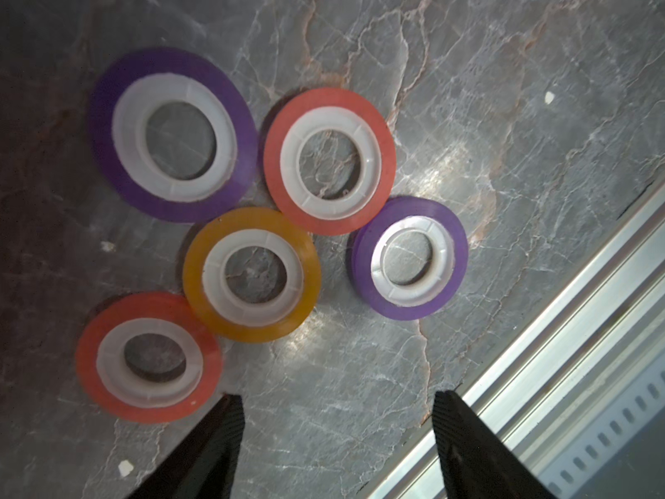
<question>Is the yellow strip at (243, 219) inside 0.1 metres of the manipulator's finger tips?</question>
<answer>yes</answer>
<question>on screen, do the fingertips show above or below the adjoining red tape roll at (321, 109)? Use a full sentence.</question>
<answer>The fingertips appear below the adjoining red tape roll at (321, 109) in the picture.</answer>
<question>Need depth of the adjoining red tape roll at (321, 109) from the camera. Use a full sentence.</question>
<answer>The range from the camera to the adjoining red tape roll at (321, 109) is 0.104 metres.</answer>
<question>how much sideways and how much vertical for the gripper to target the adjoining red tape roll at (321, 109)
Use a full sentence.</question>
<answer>In the plane at right angles to the fingers, the tool must move to align with the adjoining red tape roll at (321, 109) by 0.007 metres to the left and 0.084 metres up.</answer>
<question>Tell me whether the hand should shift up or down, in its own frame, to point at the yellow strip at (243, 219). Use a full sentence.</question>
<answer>In the gripper's own frame, the vertical direction toward the yellow strip at (243, 219) is up.</answer>
